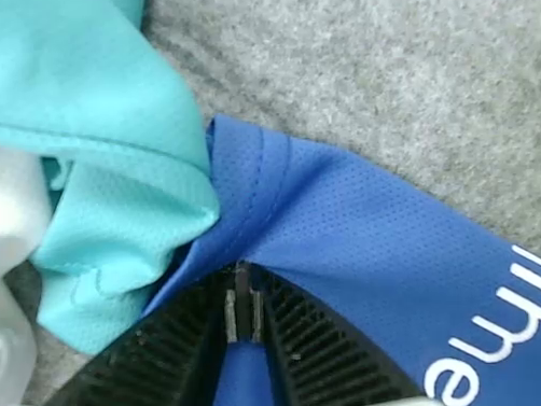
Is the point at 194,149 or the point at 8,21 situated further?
the point at 194,149

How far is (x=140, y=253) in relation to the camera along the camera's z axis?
0.10 metres

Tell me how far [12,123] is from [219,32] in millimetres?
56

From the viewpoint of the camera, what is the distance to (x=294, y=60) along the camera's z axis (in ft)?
0.39

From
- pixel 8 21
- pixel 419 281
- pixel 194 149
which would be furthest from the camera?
pixel 419 281

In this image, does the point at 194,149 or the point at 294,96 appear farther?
the point at 294,96

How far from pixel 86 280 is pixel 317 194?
0.180ft

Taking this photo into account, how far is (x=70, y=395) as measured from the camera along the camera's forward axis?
83 millimetres

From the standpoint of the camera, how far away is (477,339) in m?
0.12

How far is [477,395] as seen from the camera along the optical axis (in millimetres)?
120

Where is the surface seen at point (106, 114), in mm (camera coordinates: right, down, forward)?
(-28, -15, 84)

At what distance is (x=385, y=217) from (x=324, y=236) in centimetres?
1.5

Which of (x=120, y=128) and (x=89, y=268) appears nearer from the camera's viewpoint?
(x=120, y=128)

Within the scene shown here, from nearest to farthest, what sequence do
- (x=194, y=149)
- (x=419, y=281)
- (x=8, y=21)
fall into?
1. (x=8, y=21)
2. (x=194, y=149)
3. (x=419, y=281)

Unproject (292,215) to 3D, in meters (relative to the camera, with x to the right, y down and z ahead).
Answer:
(0.005, 0.003, 0.116)

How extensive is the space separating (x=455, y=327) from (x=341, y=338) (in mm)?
37

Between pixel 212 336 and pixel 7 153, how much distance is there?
0.178 feet

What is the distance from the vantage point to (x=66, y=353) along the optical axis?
12.8cm

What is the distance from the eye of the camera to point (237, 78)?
0.12m

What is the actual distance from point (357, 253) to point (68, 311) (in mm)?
66

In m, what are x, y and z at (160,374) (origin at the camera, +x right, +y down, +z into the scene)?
(-0.020, 0.030, 0.088)

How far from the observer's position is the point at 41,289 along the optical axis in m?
0.12

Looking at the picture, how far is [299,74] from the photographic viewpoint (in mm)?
118
